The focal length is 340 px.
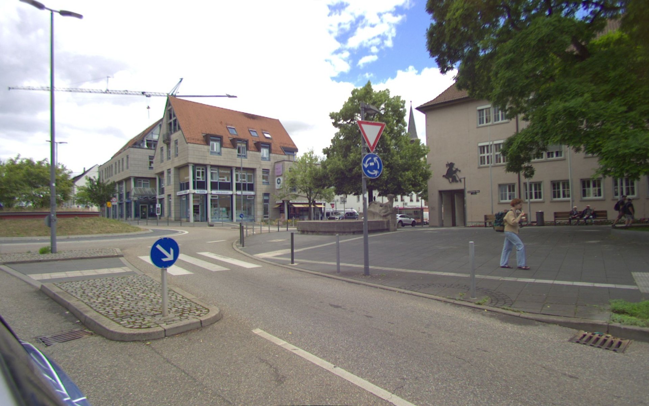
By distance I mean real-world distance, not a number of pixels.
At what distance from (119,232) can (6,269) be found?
13832mm

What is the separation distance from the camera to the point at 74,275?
27.2 feet

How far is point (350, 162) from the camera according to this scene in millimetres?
26491

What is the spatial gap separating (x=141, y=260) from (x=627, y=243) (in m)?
16.3

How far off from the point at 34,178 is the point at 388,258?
24.0 m

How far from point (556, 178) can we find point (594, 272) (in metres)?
23.9

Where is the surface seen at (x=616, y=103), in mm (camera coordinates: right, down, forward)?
(8410, -2696, 9538)

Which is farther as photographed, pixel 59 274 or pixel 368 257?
pixel 368 257

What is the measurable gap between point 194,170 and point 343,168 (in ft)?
78.9

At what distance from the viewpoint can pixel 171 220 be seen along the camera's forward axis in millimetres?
44510

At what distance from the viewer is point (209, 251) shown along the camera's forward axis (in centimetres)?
1427

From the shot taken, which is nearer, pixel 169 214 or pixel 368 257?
pixel 368 257

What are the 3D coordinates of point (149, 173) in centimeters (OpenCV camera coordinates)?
(-2700, -432, 5367)

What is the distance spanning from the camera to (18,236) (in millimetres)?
17758

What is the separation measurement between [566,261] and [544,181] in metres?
22.4

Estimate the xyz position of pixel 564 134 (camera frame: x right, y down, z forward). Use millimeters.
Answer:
(7359, -1981, 10140)

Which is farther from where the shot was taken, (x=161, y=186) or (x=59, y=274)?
(x=161, y=186)

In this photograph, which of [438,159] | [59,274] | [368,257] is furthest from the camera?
[438,159]

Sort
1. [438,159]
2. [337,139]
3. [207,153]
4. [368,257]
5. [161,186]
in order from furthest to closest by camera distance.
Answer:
1. [161,186]
2. [207,153]
3. [438,159]
4. [337,139]
5. [368,257]

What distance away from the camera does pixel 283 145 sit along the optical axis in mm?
52926

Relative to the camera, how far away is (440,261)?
385 inches

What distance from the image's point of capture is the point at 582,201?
84.8 feet

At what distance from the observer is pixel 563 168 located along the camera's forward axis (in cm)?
2660
